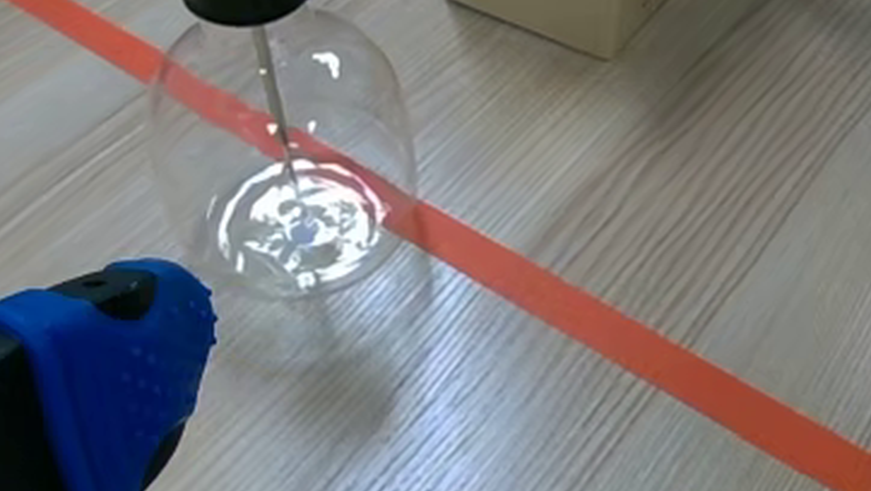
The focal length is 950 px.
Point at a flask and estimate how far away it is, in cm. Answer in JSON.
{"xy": [273, 196], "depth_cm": 32.3}
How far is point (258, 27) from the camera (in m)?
0.291
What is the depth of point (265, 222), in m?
0.328
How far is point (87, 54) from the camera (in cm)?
45.0
